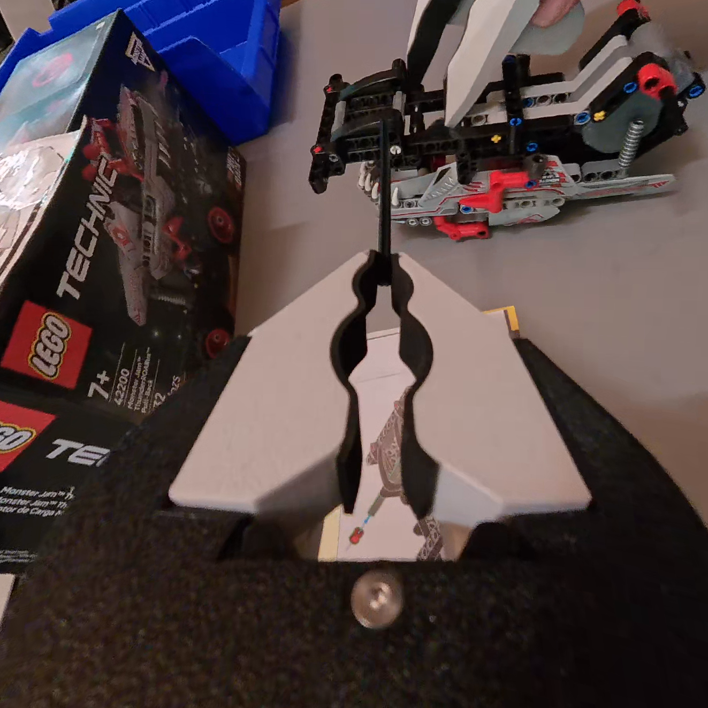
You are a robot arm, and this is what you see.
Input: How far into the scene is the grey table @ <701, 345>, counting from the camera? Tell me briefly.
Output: The grey table @ <701, 345> sits 19.2cm from the camera.
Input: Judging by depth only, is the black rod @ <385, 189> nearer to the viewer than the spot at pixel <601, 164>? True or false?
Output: True.
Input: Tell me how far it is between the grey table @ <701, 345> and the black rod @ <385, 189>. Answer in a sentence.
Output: The actual distance between the grey table @ <701, 345> and the black rod @ <385, 189> is close to 16.4cm.
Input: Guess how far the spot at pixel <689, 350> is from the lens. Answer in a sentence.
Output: The distance between the camera and the spot at pixel <689, 350> comes out to 19.3cm.
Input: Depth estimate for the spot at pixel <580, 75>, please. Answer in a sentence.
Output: Along the camera's viewing axis, the spot at pixel <580, 75> is 18.8cm out.
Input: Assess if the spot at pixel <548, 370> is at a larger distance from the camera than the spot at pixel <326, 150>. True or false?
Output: False.
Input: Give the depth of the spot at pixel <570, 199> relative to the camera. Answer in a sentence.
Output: The range from the camera to the spot at pixel <570, 199> is 23.0cm.
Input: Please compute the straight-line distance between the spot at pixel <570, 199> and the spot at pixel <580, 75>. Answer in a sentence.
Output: The distance from the spot at pixel <570, 199> to the spot at pixel <580, 75> is 6.5cm.
